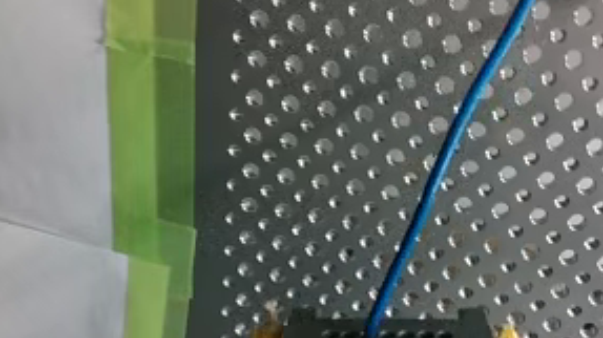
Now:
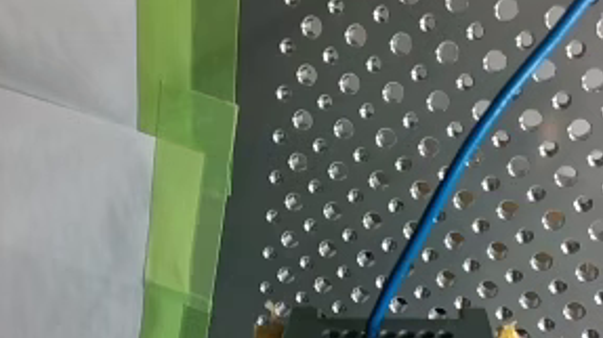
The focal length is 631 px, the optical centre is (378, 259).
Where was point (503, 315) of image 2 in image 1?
out of view
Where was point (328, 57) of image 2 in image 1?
[265, 193]
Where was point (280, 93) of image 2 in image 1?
[228, 220]
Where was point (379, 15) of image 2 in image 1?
[302, 164]
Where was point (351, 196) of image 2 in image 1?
[290, 295]
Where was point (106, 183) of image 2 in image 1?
[86, 292]
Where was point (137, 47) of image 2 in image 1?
[111, 188]
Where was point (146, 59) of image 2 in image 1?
[118, 197]
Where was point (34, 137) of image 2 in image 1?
[23, 257]
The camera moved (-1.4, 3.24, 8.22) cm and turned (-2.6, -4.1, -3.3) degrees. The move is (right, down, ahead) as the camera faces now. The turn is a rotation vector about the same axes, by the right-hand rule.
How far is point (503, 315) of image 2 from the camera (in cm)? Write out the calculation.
In image 1: out of view, so can't triangulate
Depth ~ 30.4 cm
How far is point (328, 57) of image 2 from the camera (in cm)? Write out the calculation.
In image 1: (265, 193)
Lens distortion: small
With the camera's turn undone = (265, 193) rotated by (2.6, 4.1, 3.3) degrees = (315, 160)
Parallax in y = 160 - 57 = 103 px
Pixels from centre = 160 - 259 = -99 px
Depth = (focal length * move down - pixels from centre * move ahead) / parallax = (631 * 3.24 - (-99) * 8.22) / 103 = (2044.44 - (-813.78)) / 103 = 2858.22 / 103 = 27.7 cm
